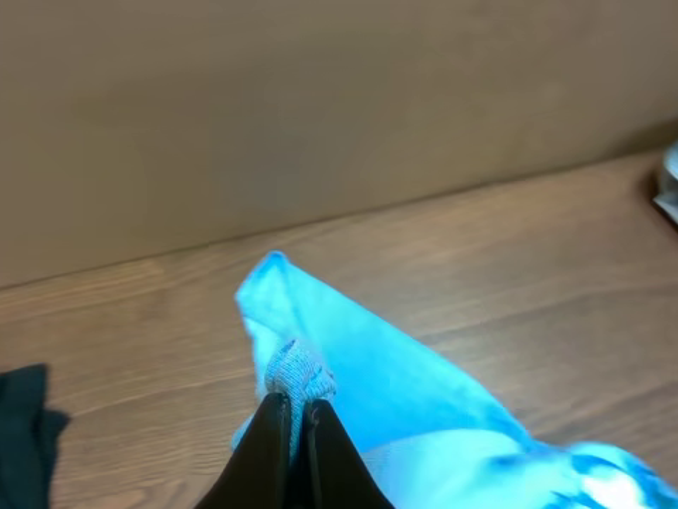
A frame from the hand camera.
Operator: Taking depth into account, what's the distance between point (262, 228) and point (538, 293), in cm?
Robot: 31.8 cm
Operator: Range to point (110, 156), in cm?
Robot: 37.3 cm
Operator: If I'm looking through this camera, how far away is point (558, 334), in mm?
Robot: 496 mm
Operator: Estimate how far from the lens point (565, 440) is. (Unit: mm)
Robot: 450 mm
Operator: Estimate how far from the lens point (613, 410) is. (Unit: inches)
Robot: 18.2 in
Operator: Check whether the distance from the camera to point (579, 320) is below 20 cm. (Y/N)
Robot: N
